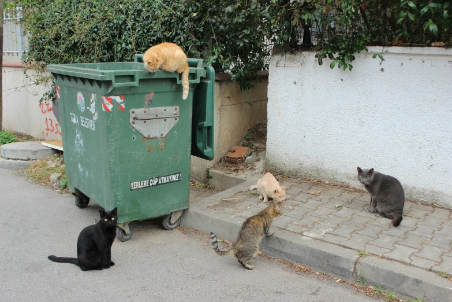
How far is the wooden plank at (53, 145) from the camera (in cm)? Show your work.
Edges: (41, 142), (63, 148)
Physical size ≈ 41.2 cm
Size in the image = sqrt((63 - 41)^2 + (148 - 142)^2) = 23 px
Focal length ≈ 410 px
Distance = focal length * physical size / size in the image = 410 * 41.2 / 23 = 734.4 cm
